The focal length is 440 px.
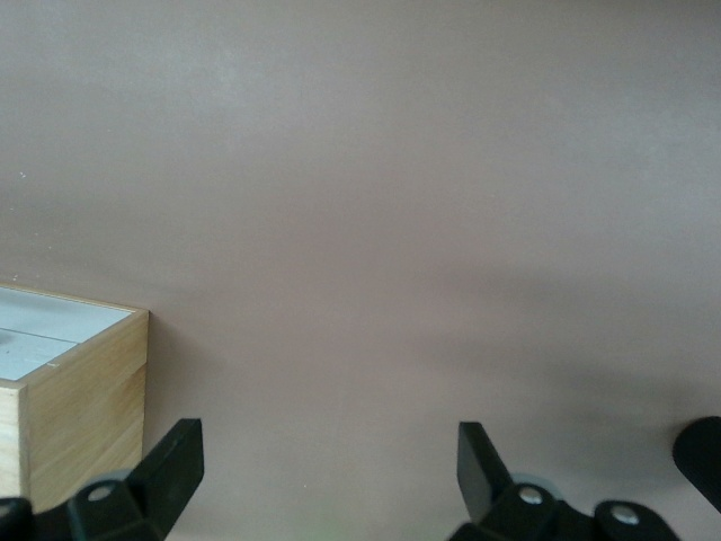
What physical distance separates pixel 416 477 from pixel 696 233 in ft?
1.519

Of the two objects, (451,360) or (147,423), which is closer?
(451,360)

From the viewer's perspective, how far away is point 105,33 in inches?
19.06

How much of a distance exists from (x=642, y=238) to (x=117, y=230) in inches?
24.84

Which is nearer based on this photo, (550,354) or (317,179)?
(317,179)

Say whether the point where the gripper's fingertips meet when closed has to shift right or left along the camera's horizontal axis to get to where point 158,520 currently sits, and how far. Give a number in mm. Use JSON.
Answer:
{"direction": "left", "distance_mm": 48}

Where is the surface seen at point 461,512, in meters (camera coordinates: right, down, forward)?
(0.138, 0.337, 0.608)

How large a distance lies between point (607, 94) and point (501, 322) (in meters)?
0.281

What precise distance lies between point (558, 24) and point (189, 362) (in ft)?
1.940

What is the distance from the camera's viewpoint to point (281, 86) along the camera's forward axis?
48.6cm

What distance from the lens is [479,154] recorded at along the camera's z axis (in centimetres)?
49.1

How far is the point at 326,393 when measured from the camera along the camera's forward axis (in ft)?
1.889

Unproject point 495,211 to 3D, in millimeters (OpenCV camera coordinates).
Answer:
(153, -71, 505)

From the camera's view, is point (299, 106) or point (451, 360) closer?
point (299, 106)

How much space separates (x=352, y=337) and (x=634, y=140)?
39.6 centimetres

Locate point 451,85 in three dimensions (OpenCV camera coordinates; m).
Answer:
(0.096, -0.205, 0.475)

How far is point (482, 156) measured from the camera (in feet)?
1.611

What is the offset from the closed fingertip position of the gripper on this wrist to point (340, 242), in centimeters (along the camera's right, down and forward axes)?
(-1.6, -9.5, 36.1)

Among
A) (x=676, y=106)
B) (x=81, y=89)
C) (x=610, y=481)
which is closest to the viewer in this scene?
(x=676, y=106)

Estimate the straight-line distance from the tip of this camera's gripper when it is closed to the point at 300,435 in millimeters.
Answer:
466

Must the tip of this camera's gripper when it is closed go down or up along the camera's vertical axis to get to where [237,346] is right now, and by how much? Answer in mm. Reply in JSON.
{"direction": "down", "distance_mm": 37}

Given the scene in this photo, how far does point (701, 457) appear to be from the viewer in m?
0.523

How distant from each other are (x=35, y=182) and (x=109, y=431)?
12.48 inches

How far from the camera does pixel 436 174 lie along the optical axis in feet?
1.637

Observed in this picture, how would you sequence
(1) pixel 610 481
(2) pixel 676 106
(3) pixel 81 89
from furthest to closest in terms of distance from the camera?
(1) pixel 610 481 → (3) pixel 81 89 → (2) pixel 676 106

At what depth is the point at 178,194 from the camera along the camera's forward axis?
0.523 m

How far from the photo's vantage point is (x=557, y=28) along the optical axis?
0.455m
